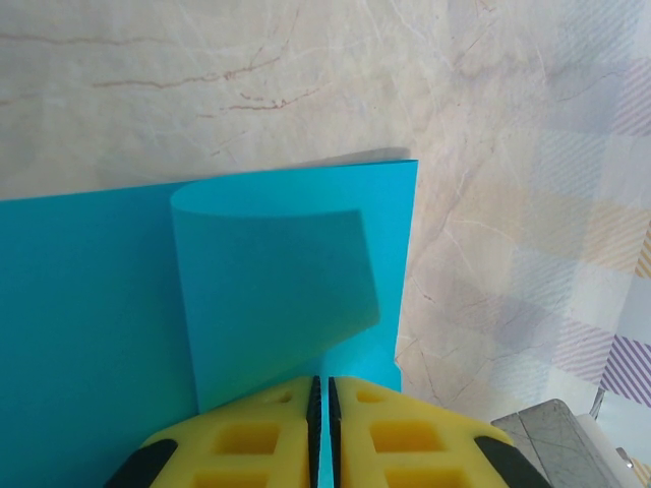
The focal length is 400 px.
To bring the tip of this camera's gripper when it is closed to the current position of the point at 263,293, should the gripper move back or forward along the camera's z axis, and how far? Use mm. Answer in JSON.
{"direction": "back", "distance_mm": 20}

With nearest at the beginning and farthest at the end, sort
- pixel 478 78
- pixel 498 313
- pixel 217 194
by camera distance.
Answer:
pixel 217 194 < pixel 478 78 < pixel 498 313

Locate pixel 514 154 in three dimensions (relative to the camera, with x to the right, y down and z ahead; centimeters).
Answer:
(6.8, -3.2, 13.9)

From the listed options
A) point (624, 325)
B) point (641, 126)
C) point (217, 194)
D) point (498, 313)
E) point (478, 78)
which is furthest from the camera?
point (624, 325)

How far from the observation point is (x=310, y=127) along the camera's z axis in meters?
0.074

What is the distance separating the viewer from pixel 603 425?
578 millimetres

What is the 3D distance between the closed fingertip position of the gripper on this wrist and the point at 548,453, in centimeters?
6.7

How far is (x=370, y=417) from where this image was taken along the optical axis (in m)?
0.069

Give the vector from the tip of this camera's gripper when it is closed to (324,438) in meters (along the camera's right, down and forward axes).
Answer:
(0.001, 0.013, 0.006)

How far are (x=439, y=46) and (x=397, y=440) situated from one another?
0.087 m

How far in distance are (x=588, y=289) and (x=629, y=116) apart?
125 millimetres

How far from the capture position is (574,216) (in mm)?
215

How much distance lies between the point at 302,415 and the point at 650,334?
634mm

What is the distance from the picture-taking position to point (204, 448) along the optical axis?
6.1cm

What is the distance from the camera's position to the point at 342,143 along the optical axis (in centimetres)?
8.0

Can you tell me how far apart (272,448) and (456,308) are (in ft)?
0.294

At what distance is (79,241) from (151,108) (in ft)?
0.066

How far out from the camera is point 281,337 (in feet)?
0.258

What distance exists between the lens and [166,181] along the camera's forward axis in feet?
0.189

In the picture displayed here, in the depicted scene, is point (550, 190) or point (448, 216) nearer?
point (448, 216)

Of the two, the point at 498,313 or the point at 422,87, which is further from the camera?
the point at 498,313

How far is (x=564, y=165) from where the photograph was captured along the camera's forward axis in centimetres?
18.1

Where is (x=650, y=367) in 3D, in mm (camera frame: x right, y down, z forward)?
(440, 163, 526)

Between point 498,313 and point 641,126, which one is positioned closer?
point 498,313

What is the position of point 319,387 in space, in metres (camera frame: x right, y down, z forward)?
(0.000, 0.031, 0.086)

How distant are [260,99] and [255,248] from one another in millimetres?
25

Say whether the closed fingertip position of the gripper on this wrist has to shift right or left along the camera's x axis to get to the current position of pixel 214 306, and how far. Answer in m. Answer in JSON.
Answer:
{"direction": "left", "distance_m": 0.018}
